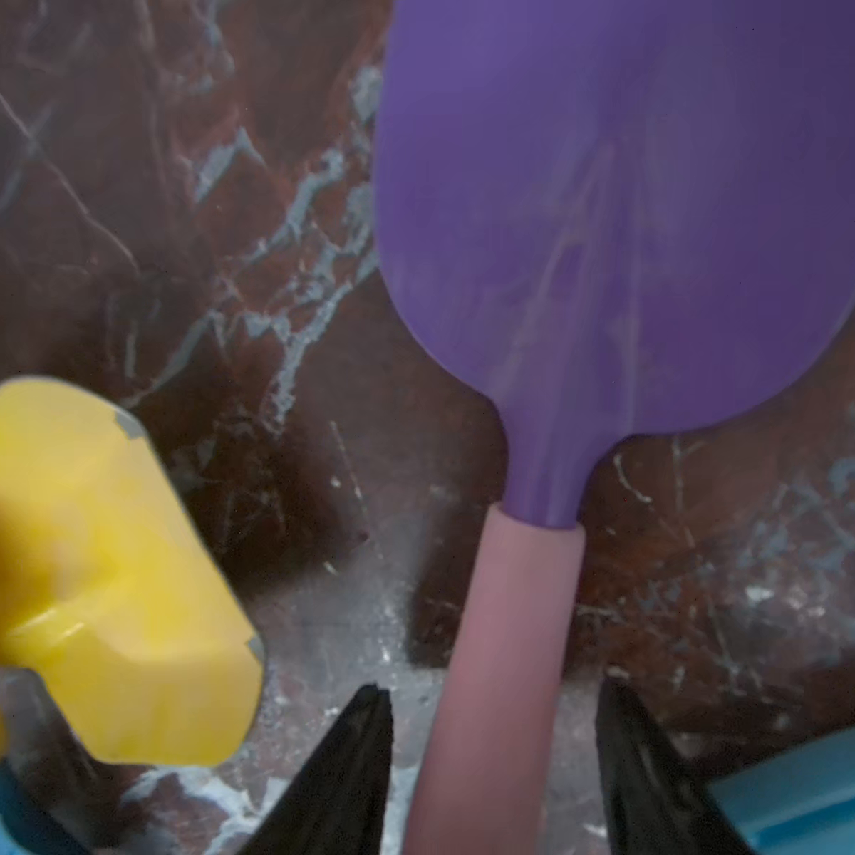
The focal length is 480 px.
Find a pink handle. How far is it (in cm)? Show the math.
Location: (486, 764)
Edges: (446, 678), (557, 697)
Apparent size = √((557 - 446)² + (697 - 678)²) = 113 px
Real size ≈ 1.9 cm
Distance = focal length · real size / apparent size = 480 · 1.9 / 113 = 8.1 cm
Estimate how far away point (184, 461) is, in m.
0.10
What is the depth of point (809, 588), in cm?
8.4
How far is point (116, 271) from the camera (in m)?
0.10
